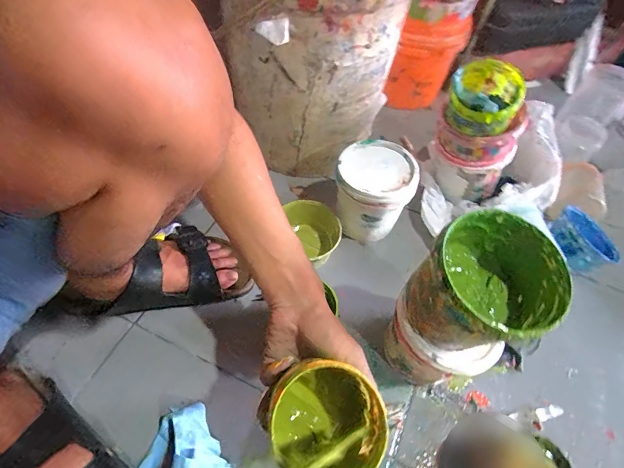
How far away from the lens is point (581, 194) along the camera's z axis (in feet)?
2.117

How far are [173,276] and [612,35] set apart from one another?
129.2cm

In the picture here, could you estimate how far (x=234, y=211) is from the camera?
14.49 inches

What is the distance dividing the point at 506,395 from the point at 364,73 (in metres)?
0.504

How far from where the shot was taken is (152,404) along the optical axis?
0.480 metres

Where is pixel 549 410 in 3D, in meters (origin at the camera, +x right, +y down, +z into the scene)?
(0.323, 0.240, 0.497)

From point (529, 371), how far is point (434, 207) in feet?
0.952

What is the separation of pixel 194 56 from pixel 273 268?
0.228 metres

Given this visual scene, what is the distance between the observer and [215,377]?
1.653 feet

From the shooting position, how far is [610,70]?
2.445 feet

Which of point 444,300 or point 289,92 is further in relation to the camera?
point 289,92

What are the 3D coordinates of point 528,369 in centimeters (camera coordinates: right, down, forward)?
(31.5, 19.7, 53.3)

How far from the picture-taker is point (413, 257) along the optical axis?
0.631 meters

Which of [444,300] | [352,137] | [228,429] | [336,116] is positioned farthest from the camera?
[352,137]

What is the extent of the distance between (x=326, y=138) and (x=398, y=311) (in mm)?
334

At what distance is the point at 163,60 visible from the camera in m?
0.170

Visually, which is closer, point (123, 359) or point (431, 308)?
point (431, 308)

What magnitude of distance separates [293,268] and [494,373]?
0.361 metres

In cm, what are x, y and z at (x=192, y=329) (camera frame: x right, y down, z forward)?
(-17.5, 14.0, 53.6)

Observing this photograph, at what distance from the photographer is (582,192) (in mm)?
645

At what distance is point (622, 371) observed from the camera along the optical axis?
1.768 feet

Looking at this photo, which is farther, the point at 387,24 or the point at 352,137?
the point at 352,137

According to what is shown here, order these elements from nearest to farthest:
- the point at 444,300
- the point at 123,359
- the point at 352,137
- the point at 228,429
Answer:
the point at 444,300, the point at 228,429, the point at 123,359, the point at 352,137
